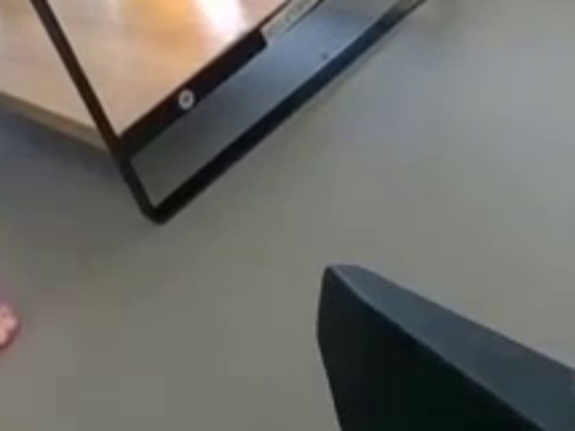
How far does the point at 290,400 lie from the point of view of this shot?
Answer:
That's 10.5 inches.
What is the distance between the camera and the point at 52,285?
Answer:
About 13.6 inches.
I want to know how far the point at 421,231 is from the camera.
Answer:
Depth: 12.2 inches.
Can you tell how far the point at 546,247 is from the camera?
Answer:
It's 11.3 inches away.
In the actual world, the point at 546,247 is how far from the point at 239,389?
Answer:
It comes to 4.0 inches.
